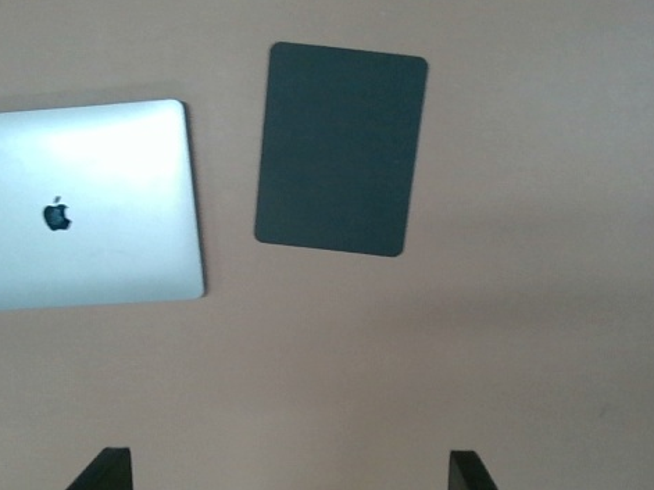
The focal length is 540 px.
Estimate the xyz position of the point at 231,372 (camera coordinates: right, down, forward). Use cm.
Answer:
(-11.1, 14.8, 61.5)

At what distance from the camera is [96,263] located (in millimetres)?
592

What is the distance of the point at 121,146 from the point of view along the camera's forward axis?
0.571 m

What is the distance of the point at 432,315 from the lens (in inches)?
23.73

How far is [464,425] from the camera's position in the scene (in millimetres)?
621

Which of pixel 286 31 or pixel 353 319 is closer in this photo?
pixel 286 31

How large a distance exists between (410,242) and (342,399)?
19.8cm

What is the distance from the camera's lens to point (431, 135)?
57.4 centimetres

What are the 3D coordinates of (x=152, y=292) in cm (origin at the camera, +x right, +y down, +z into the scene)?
(-19.5, 5.3, 59.7)

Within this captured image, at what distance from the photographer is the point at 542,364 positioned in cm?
61.0

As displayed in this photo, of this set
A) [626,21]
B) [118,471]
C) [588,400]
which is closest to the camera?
[118,471]

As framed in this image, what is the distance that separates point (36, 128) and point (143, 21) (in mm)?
160

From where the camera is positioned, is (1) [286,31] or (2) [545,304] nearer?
(1) [286,31]

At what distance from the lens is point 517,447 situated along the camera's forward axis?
0.625 meters

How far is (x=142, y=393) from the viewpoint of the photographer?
24.41 inches

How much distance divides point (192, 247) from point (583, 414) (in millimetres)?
489

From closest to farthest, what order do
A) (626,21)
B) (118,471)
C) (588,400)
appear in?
(118,471), (626,21), (588,400)

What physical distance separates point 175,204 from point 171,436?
27.7 centimetres

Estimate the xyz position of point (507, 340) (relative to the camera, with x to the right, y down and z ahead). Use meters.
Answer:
(0.205, 0.109, 0.606)

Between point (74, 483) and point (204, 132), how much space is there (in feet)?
1.617

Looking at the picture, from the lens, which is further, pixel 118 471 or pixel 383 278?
pixel 383 278

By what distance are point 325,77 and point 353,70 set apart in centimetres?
2.9

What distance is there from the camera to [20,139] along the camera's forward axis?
1.882ft
